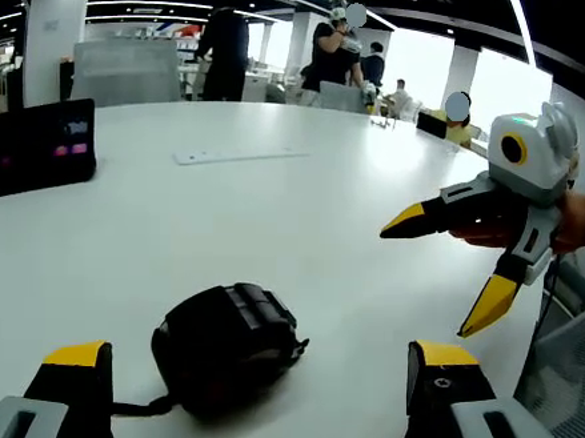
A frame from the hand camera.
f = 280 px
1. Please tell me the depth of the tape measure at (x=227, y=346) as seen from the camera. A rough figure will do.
125 millimeters
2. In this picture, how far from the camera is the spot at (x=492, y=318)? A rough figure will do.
150 millimeters
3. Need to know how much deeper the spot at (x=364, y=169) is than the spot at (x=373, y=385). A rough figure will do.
460 millimeters
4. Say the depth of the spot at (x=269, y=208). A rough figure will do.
409 millimeters
